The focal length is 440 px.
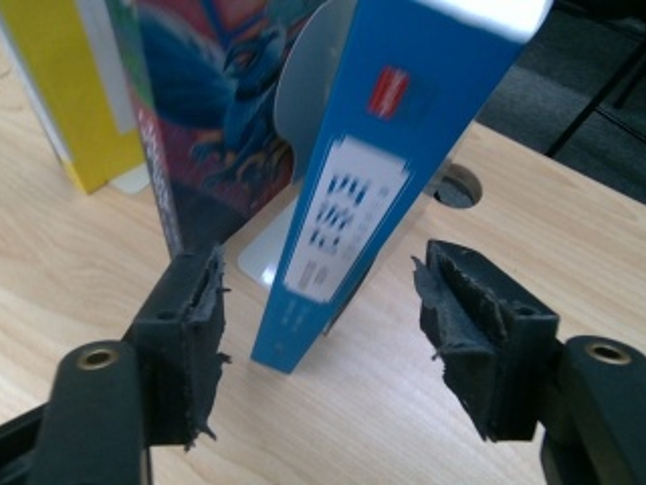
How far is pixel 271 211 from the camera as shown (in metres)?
0.34

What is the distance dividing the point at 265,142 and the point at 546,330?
0.22 m

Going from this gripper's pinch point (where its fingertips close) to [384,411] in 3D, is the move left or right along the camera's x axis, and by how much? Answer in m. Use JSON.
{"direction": "right", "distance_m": 0.038}

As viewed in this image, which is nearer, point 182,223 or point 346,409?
point 182,223

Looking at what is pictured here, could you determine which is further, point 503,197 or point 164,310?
point 503,197

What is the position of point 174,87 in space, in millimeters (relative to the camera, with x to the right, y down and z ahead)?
(-58, -61, 168)

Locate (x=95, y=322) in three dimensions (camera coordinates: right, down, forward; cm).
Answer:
(-14.8, 5.2, 27.5)

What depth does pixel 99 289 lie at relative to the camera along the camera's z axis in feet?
0.94

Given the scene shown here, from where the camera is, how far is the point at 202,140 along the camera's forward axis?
20.5 centimetres

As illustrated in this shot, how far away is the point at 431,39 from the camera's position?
0.07m

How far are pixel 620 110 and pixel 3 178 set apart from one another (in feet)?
5.73

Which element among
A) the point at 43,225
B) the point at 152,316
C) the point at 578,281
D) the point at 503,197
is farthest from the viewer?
the point at 503,197

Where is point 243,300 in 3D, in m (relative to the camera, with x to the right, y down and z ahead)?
(-0.055, 0.039, 0.298)

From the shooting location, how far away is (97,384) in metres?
0.06

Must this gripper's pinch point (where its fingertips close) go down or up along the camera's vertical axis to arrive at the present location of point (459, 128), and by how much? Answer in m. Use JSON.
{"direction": "up", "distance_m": 0.029}

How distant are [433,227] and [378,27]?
288 mm

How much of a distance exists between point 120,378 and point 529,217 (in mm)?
370

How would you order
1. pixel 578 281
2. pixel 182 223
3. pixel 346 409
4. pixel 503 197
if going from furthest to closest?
pixel 503 197, pixel 578 281, pixel 346 409, pixel 182 223

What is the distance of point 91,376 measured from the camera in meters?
0.06

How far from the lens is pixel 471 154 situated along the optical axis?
400 mm

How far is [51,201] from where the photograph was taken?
0.32 metres

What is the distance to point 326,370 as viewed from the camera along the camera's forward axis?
0.28m

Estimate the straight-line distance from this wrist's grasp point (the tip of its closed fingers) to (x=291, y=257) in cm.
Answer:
3.9

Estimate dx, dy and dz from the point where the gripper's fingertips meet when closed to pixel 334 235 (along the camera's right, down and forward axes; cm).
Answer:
(0.3, -0.9, 1.8)

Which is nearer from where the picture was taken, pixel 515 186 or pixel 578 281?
pixel 578 281

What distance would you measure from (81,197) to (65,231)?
3.2cm

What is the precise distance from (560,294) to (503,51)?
0.31 meters
